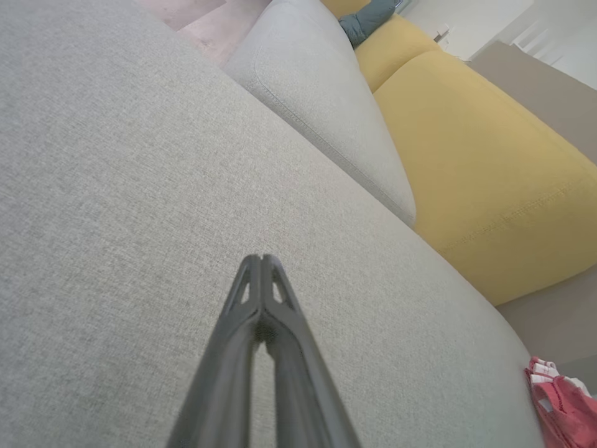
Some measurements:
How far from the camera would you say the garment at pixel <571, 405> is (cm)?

43.9cm.

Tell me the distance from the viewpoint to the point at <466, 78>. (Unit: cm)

113.2cm.

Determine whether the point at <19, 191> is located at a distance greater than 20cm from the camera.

No.

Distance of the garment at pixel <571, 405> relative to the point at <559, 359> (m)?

0.379m.

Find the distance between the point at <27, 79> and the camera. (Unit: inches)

6.6in.

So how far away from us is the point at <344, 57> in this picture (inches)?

52.1in.

